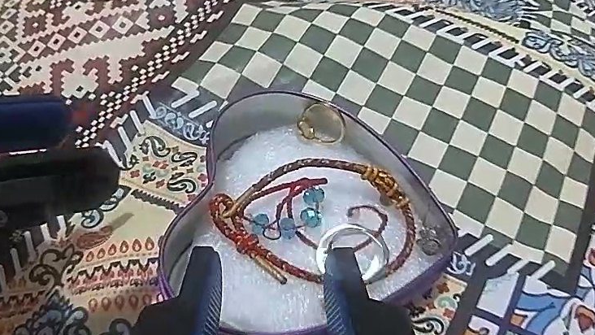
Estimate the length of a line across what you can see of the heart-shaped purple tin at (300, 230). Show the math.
Physical span: about 8.4 cm
Endpoints: (206, 188), (429, 288)
Span in pixels = sqrt((429 - 206)^2 + (288 - 188)^2) = 244 px
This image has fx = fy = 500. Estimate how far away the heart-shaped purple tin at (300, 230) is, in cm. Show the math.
Distance from the camera = focal length * physical span / span in pixels = 500 * 8.4 / 244 = 17.2 cm
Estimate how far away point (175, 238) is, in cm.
16.2
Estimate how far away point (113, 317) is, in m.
0.170
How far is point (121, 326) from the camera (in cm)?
16.9
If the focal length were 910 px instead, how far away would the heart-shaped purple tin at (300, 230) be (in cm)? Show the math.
Distance from the camera = focal length * physical span / span in pixels = 910 * 8.4 / 244 = 31.3 cm
